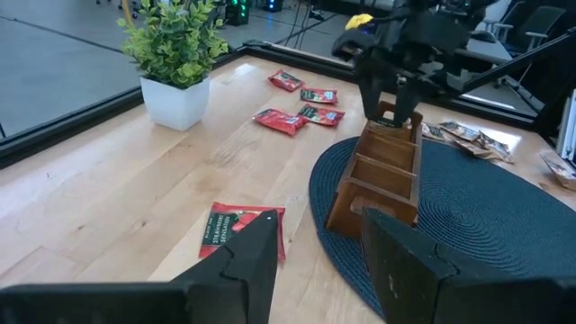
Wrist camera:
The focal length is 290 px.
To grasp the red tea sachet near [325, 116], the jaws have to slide right.
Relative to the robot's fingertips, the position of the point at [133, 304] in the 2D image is lower.
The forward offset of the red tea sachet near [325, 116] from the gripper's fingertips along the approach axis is 422 mm.
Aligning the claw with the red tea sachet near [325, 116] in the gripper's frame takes 50 mm right and 41 mm down.
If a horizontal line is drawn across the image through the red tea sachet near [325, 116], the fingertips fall below it.
